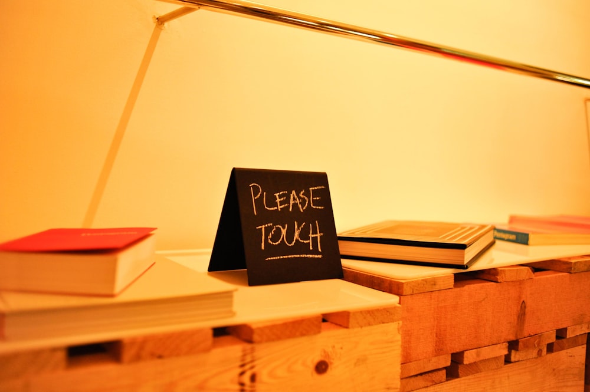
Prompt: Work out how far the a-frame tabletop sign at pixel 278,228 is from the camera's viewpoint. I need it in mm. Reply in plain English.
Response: I'd say 913 millimeters.

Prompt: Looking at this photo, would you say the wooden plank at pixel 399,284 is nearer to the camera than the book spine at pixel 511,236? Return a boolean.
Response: true

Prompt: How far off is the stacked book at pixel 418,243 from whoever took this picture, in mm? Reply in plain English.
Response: Approximately 976 millimeters.

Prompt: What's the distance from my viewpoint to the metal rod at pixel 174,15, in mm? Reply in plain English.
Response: Maybe 1031 millimeters.

